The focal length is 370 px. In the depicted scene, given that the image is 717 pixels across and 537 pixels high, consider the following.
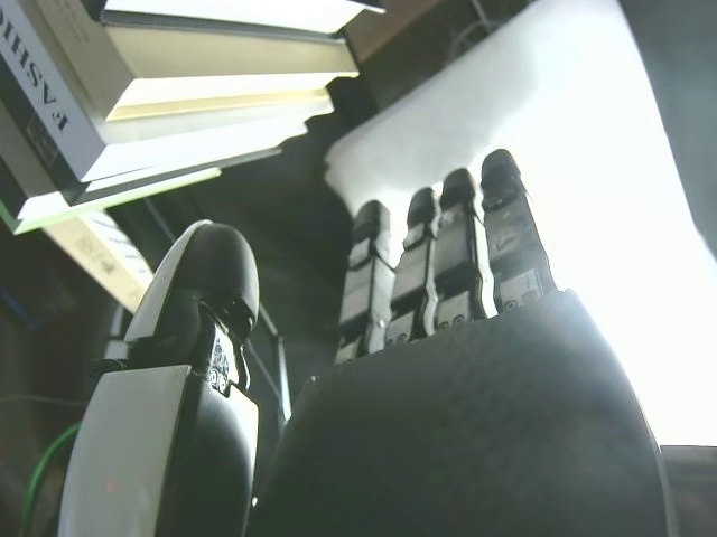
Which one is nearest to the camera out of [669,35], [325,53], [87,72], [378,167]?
[87,72]

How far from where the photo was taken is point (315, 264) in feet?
3.582

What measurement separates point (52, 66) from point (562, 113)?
641 millimetres

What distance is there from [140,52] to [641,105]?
0.637 m

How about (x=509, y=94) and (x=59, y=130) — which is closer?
(x=59, y=130)

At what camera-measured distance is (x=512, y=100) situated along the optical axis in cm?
60.9

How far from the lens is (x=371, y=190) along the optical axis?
0.888 meters

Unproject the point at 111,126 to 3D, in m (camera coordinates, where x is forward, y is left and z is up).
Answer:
(0.152, 0.113, 0.066)

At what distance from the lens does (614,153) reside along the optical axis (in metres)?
0.593

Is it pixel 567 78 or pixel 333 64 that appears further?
pixel 567 78

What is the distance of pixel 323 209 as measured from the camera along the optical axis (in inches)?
42.84

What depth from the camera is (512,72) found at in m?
0.579

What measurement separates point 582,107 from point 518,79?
10.8 centimetres

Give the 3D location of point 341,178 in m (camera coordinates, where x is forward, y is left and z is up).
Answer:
(0.914, 0.105, 0.266)

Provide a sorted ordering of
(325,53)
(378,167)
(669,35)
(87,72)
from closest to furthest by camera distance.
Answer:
(87,72)
(325,53)
(669,35)
(378,167)

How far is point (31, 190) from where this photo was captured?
7.16 inches

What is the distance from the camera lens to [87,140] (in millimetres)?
152

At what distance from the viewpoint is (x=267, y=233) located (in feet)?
3.336

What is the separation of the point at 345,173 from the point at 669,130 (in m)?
0.630

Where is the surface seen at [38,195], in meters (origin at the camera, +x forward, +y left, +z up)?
(0.184, 0.176, 0.046)

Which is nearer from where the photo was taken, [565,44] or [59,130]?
[59,130]

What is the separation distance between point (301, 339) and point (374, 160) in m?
0.535

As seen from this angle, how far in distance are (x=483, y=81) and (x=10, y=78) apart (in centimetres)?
61.1
